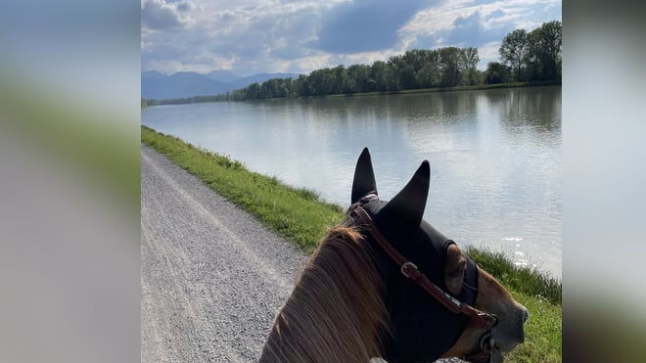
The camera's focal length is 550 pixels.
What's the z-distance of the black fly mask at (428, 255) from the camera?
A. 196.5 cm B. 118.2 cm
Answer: B
